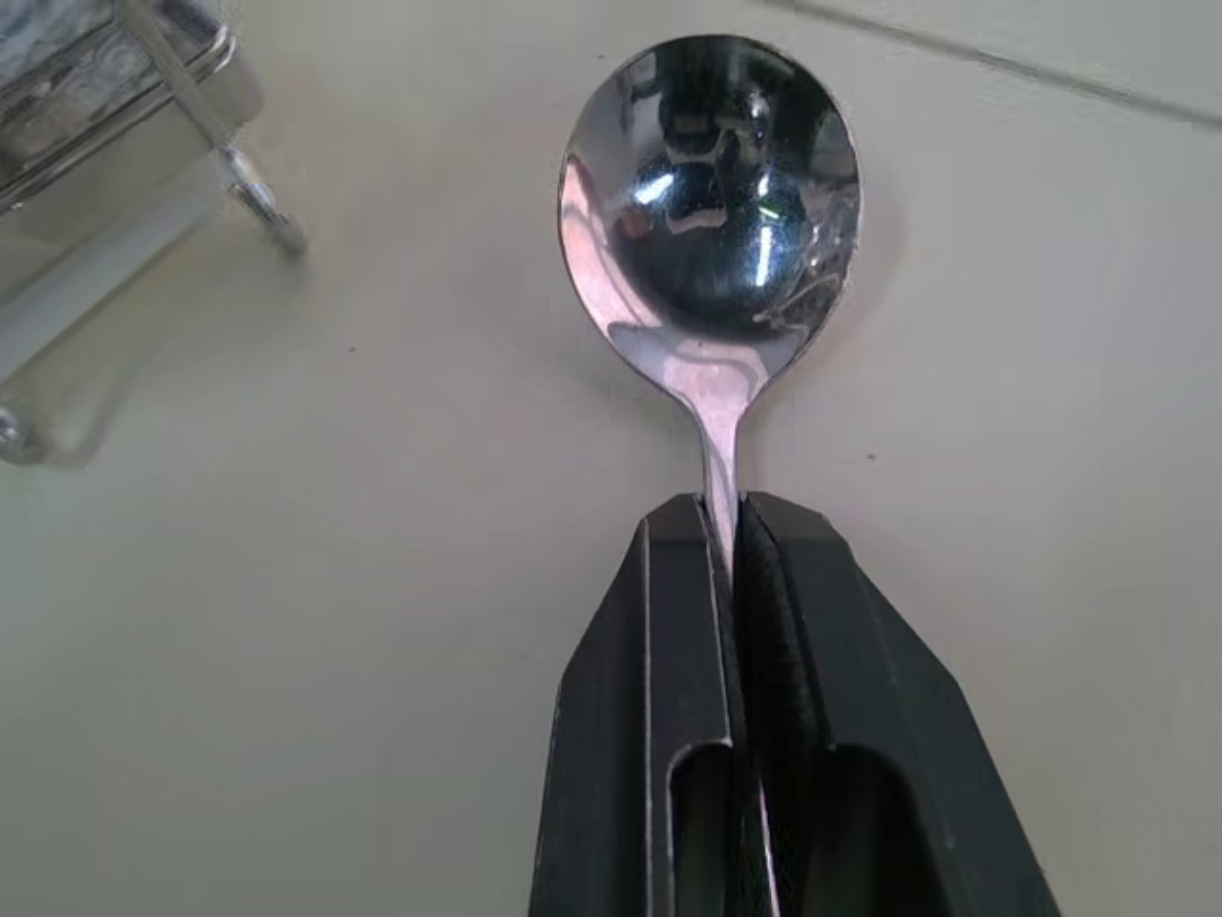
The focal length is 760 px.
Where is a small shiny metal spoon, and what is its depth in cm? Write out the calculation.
Pixel: (711, 186)
Edge pixels: (562, 238), (813, 336)
Size in the image = √((813 − 562)² + (336 − 238)²) = 269 px
Physical size ≈ 3.7 cm
Depth = focal length × physical size ÷ size in the image = 760 × 3.7 ÷ 269 = 10.5 cm
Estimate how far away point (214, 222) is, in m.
0.131
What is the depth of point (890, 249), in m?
0.118
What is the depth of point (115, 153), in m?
0.121
